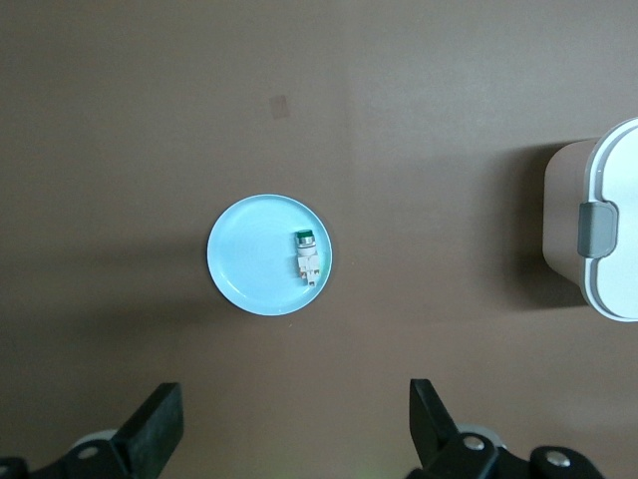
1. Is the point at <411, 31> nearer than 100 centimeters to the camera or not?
yes
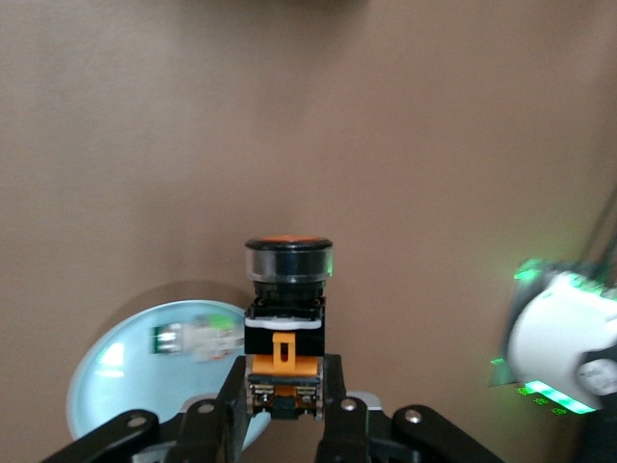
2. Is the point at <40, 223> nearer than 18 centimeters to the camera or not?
no
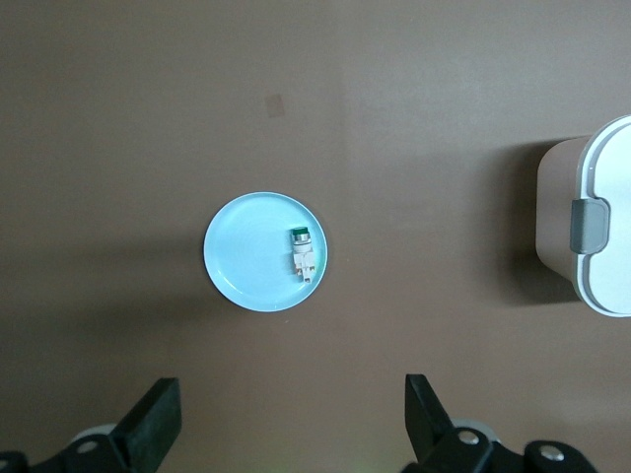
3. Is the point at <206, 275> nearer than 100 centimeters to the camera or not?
yes
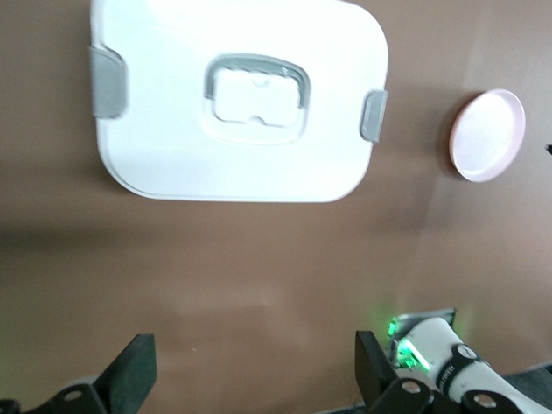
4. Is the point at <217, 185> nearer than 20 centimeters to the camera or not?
no
